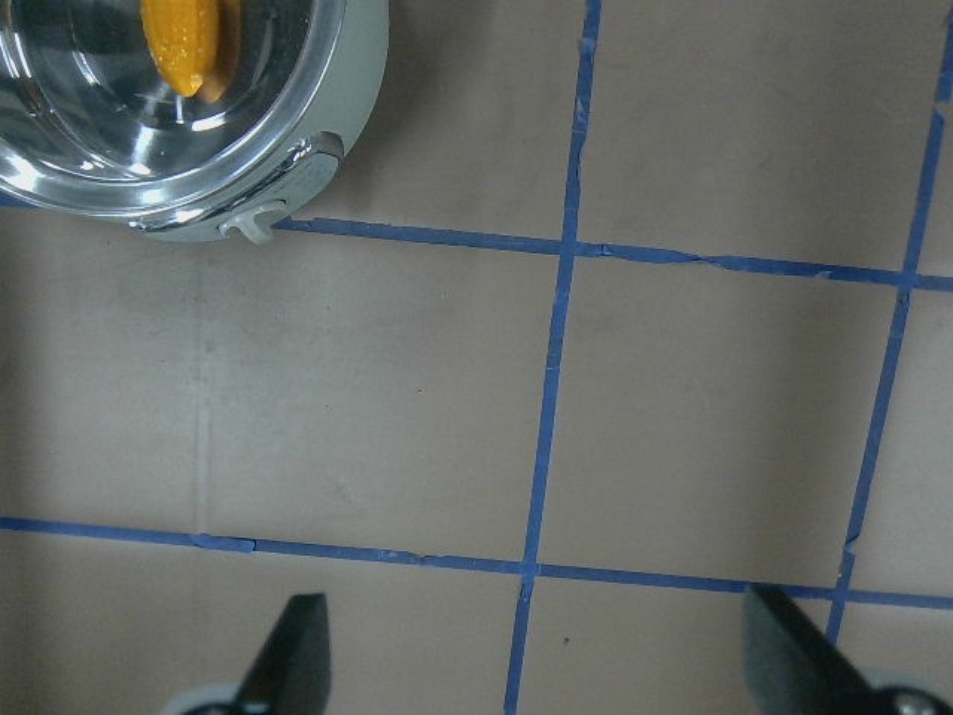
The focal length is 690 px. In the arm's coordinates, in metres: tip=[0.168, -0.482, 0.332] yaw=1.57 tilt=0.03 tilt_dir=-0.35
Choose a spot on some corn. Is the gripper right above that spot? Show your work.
Corn: at (180, 29)
Spot straight below the gripper: (503, 380)
Offset right in the image: about -0.175 m
Offset up in the image: about 0.213 m
Image right, in the arm's axes = (cos(yaw), sin(yaw)) = (cos(1.57), sin(1.57)) = (0.001, 1.000)
Image up, in the arm's axes = (-sin(yaw), cos(yaw)) = (-1.000, 0.001)
Move = offset right * image right + offset up * image up = -0.175 * (0.001, 1.000) + 0.213 * (-1.000, 0.001) = (-0.213, -0.175) m
New position = tip + move = (0.168, -0.482) + (-0.213, -0.175) = (-0.045, -0.657) m
Distance to move = sqrt((-0.213)^2 + (-0.175)^2) = 0.276 m
Lined up (within 0.02 m)? 0.276 >= 0.02, so no
